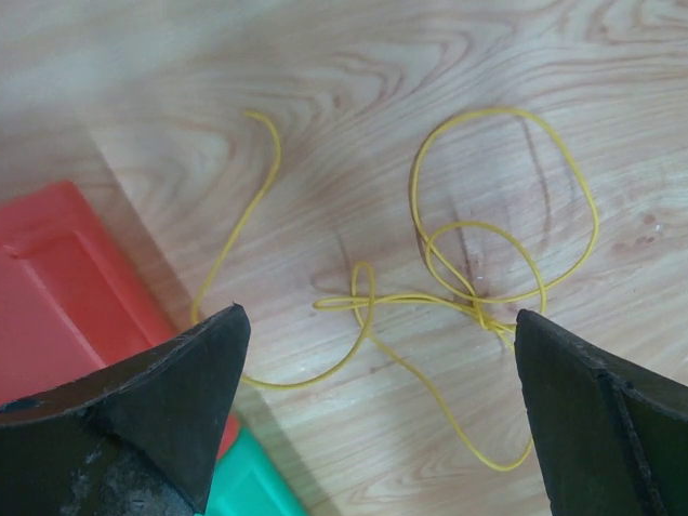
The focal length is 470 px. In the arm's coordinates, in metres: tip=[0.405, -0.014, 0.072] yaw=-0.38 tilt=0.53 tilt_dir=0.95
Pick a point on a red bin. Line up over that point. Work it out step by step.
Red bin: pixel (25, 292)
Going straight down, the gripper lands at: (359, 249)
Error right in the image: about -0.115 m
Error up in the image: about 0.004 m
Image right, in the arm's axes = (cos(yaw), sin(yaw)) = (cos(-0.38), sin(-0.38)) = (0.929, -0.371)
Image up, in the arm's axes = (-sin(yaw), cos(yaw)) = (0.371, 0.929)
Move = error right * image right + error up * image up = -0.115 * (0.929, -0.371) + 0.004 * (0.371, 0.929) = (-0.105, 0.046) m
Target = tip + move = (0.405, -0.014) + (-0.105, 0.046) = (0.300, 0.032) m
Length of the move = sqrt((-0.105)^2 + 0.046^2) = 0.115 m
Lined up before moving (within 0.02 m)? 0.115 >= 0.02, so no
